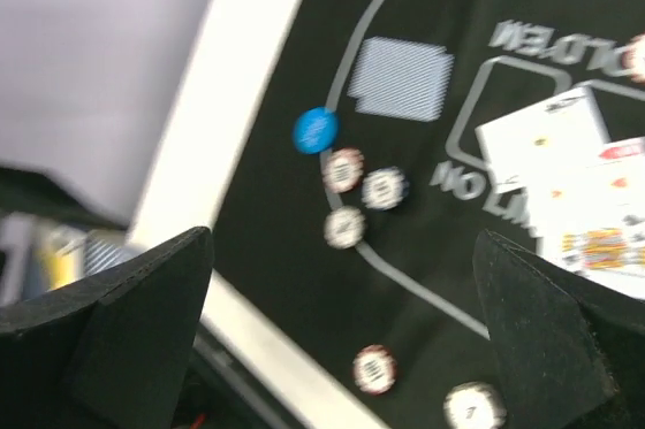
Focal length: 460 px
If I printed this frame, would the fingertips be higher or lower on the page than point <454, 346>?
In the frame, the fingertips appear higher than point <454, 346>.
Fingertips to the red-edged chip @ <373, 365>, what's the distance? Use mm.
Straight-line range from the fingertips to the red-edged chip @ <373, 365>: 314 mm.
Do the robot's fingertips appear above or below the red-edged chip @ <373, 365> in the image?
In the image, the robot's fingertips are above the red-edged chip @ <373, 365>.
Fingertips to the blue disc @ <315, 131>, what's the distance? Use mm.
Straight-line range from the fingertips to the blue disc @ <315, 131>: 358 mm.
